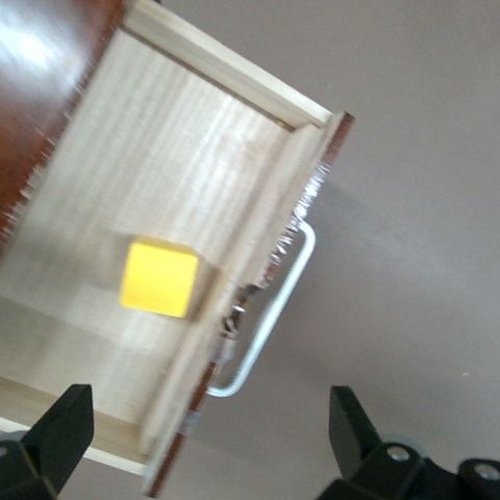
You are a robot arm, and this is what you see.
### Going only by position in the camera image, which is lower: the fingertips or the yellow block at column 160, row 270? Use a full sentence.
In the camera image, the fingertips appear lower than the yellow block at column 160, row 270.

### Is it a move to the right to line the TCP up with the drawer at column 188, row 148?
no

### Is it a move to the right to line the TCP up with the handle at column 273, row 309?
yes

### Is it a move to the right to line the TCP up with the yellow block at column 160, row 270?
no

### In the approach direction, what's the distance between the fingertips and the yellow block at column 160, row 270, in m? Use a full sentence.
Looking down the gripper's axis, the fingertips are behind the yellow block at column 160, row 270 by 0.136 meters.

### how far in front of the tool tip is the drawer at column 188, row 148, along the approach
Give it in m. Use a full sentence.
Measured along the approach axis, the fingertips are short of the drawer at column 188, row 148 by 0.183 meters.

